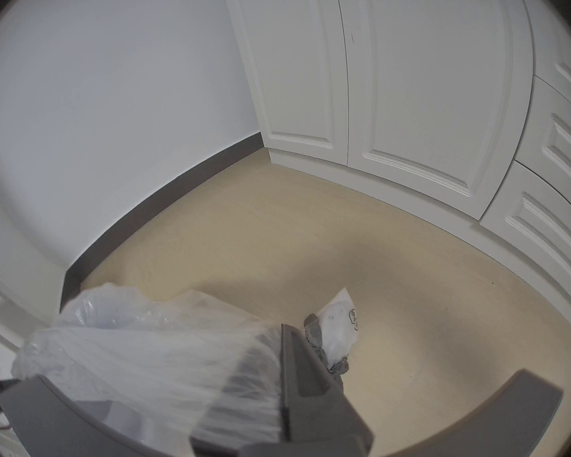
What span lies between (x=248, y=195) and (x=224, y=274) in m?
0.33

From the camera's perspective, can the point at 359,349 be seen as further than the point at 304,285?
No

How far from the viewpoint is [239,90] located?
70.6cm

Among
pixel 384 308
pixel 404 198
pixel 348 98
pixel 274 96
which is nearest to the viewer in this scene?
pixel 384 308

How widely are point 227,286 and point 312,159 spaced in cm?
50.8

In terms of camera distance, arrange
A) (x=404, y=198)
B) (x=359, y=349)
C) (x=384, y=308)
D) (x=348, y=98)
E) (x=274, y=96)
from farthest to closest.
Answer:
(x=274, y=96) > (x=404, y=198) > (x=348, y=98) > (x=384, y=308) > (x=359, y=349)

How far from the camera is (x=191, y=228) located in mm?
571

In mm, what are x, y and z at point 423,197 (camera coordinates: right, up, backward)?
(372, 87, -401)

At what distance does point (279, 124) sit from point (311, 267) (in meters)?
0.52

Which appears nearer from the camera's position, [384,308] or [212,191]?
[384,308]

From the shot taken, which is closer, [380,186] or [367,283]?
[367,283]

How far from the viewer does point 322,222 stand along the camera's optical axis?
49.2 cm

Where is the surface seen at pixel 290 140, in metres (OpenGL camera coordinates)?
(0.020, 0.326, -0.612)

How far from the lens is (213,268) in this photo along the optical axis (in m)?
0.44

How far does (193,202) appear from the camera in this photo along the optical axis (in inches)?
27.26

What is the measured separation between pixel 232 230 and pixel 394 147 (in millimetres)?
507

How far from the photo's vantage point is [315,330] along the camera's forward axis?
0.25m

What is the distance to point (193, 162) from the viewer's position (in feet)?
2.37

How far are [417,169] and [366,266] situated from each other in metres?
0.28

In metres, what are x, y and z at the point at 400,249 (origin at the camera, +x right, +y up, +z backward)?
(0.288, -0.050, -0.392)

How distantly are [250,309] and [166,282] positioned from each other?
27.8 cm

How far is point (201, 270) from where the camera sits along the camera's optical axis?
1.443 feet

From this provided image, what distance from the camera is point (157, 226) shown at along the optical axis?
62.3cm
